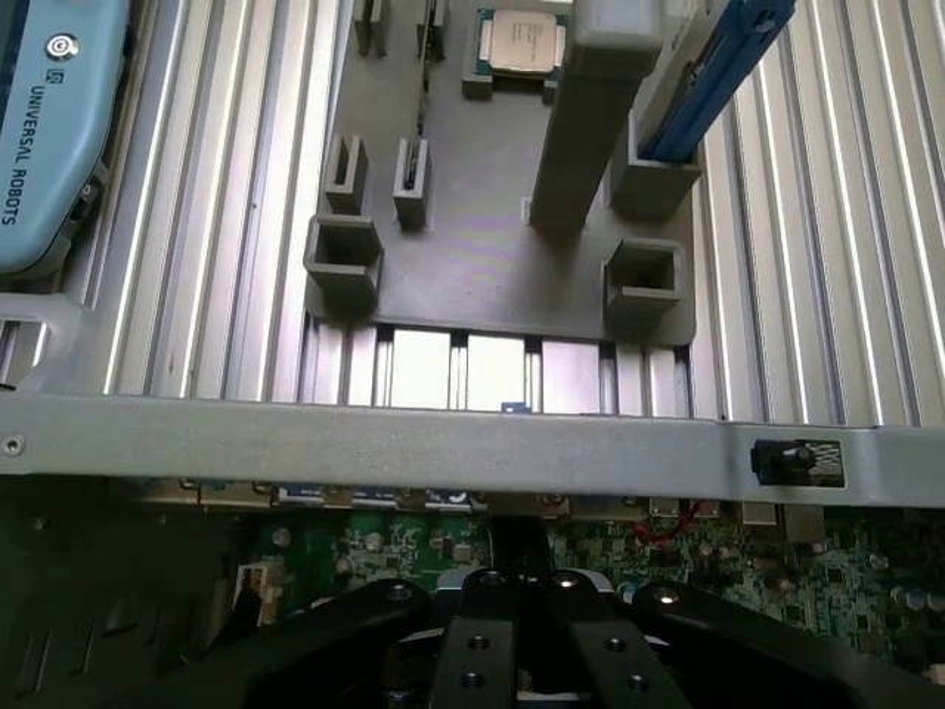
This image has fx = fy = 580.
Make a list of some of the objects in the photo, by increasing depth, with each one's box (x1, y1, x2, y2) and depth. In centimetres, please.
1. gray rectangular post: [530, 0, 663, 233]; 18.5 cm
2. blue plastic part: [641, 0, 796, 164]; 21.2 cm
3. green circuit board: [252, 510, 945, 672]; 25.9 cm
4. gray rectangular post: [604, 238, 687, 341]; 29.6 cm
5. gray rectangular post: [304, 214, 384, 319]; 30.0 cm
6. gray rectangular post: [393, 139, 433, 232]; 30.2 cm
7. gray rectangular post: [608, 115, 703, 223]; 30.6 cm
8. gray rectangular post: [325, 136, 369, 216]; 30.7 cm
9. blue plastic part: [0, 0, 130, 275]; 30.8 cm
10. cpu processor chip: [480, 10, 564, 75]; 33.3 cm

